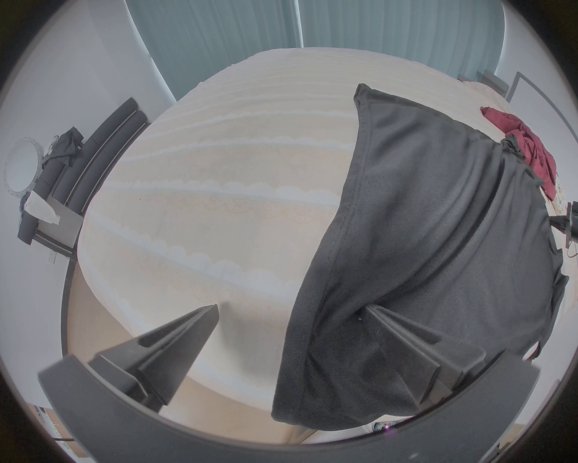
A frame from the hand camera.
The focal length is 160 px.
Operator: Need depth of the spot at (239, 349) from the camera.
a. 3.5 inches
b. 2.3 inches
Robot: a
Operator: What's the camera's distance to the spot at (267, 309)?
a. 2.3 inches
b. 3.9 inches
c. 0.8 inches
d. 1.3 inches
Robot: b
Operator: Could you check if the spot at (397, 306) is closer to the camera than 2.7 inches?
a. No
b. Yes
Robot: a
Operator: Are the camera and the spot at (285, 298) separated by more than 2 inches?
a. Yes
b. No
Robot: a
